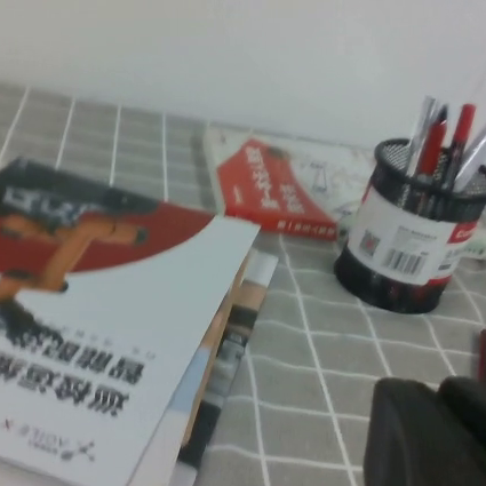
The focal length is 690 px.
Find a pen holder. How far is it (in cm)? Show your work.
Pixel: (413, 228)
Endpoints: (377, 305), (447, 151)
Apparent span = √((447 - 377)² + (305 - 151)²) = 169 px
Real span ≈ 12.3 cm
Depth = focal length × real span / apparent span = 690 × 12.3 / 169 = 50.2 cm
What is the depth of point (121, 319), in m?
0.428
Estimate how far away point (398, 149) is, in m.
0.520
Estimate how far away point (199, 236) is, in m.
0.529
